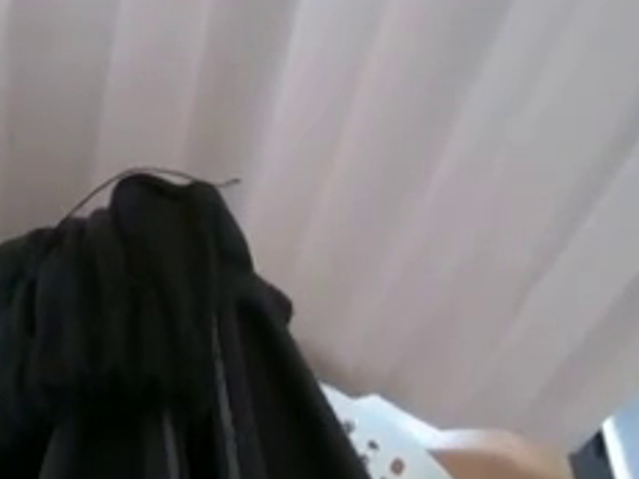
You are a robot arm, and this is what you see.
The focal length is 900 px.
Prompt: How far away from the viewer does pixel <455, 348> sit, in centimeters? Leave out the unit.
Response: 128.9

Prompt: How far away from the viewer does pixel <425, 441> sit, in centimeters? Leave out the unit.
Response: 142.9

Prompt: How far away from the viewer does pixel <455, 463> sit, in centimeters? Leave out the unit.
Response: 142.7

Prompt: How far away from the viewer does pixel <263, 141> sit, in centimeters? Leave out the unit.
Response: 94.5

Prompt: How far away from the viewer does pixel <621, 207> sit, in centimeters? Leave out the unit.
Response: 109.6

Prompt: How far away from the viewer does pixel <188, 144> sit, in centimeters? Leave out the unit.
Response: 101.5

